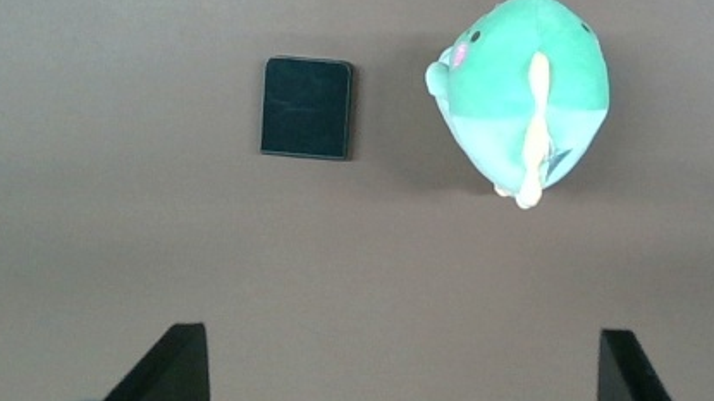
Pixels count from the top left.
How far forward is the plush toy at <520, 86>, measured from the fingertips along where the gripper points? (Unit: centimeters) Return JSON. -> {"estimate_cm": 23}
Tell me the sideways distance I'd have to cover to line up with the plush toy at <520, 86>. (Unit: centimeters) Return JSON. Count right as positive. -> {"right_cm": 5}
